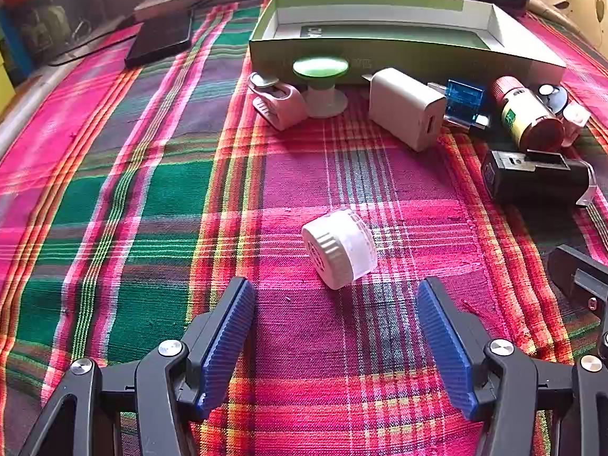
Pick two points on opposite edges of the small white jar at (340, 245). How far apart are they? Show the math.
True span ≈ 2.6 cm
Opposite edges: (325, 214), (357, 279)
Span in pixels = sqrt((357 - 325)^2 + (279 - 214)^2) = 72 px
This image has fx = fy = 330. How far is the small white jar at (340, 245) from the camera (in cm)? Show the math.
Distance from the camera = focal length * true span / span in pixels = 330 * 2.6 / 72 = 11.9 cm
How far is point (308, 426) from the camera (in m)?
0.091
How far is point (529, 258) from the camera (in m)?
0.130
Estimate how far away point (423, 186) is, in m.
0.160
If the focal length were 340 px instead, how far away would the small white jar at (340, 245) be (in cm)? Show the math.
Distance from the camera = focal length * true span / span in pixels = 340 * 2.6 / 72 = 12.3 cm
